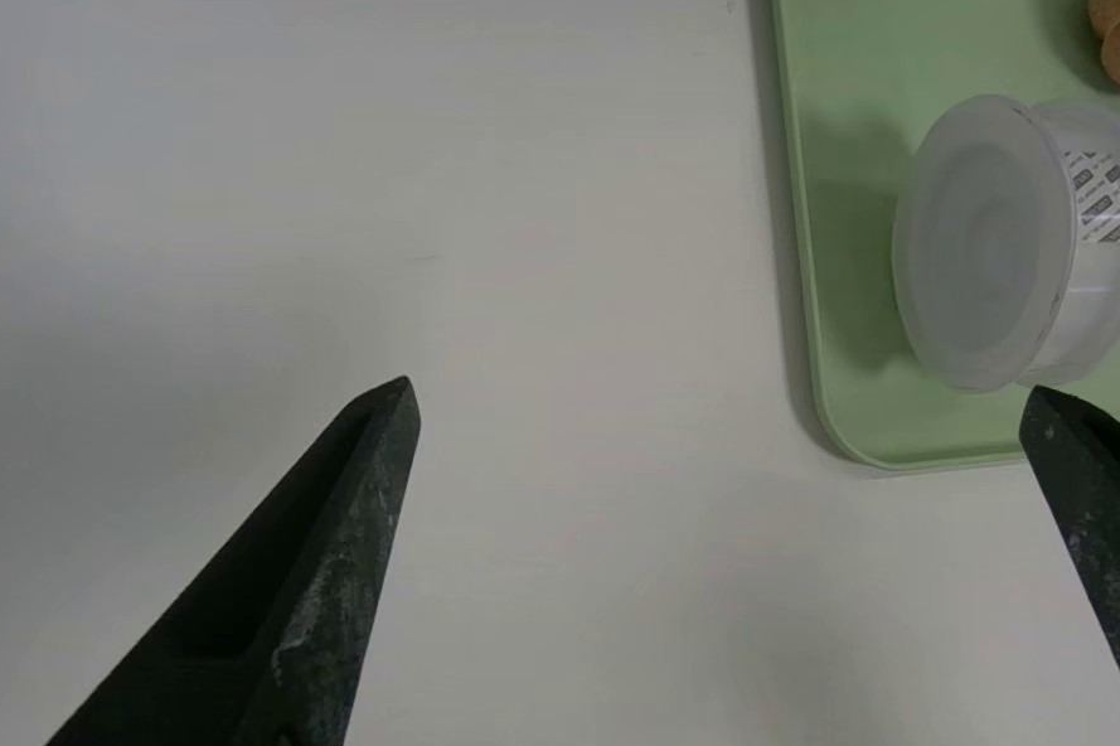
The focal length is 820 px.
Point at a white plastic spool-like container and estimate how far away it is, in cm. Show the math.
Position in the image: (1028, 208)
Edge pixels: (1017, 381), (1033, 109)
Span in the image = √((1033 - 1017)² + (381 - 109)²) = 272 px
Physical span ≈ 8.8 cm
Depth = focal length × physical span / span in the image = 820 × 8.8 / 272 = 26.5 cm
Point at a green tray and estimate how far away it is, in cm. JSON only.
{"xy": [900, 44], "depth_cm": 35.9}
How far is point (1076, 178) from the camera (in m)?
0.26
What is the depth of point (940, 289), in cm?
31.7
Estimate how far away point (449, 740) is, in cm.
28.7
